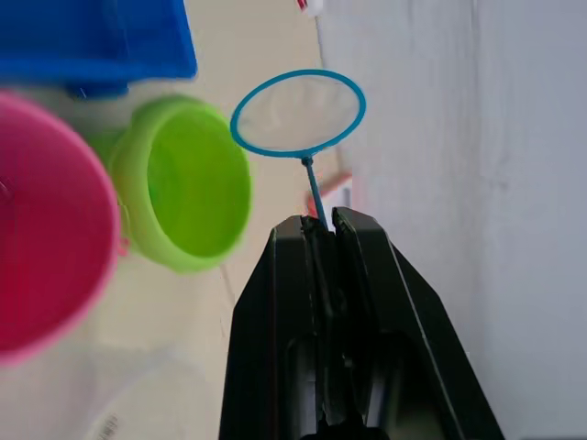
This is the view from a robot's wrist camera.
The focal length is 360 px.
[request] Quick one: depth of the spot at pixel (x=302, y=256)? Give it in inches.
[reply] 2.7 inches, roughly.
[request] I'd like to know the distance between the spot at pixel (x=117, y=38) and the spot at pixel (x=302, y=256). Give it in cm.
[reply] Straight line: 25.6 centimetres.
